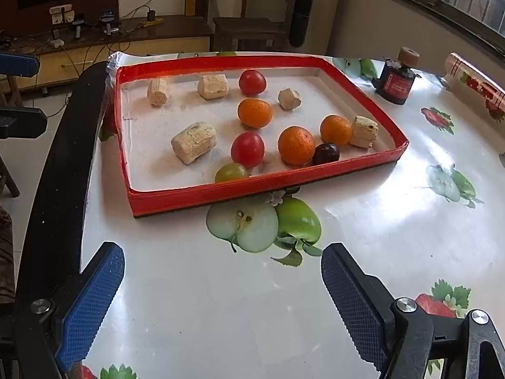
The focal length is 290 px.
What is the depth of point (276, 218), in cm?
22.9
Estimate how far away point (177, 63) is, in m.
0.34
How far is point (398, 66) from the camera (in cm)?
38.4
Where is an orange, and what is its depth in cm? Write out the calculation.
Pixel: (296, 145)
Endpoints: (278, 146), (315, 146)
Apparent size = 315 - 278 = 37 px
True size: about 3.5 cm
Depth = focal length * true size / apparent size = 290 * 3.5 / 37 = 27.4 cm
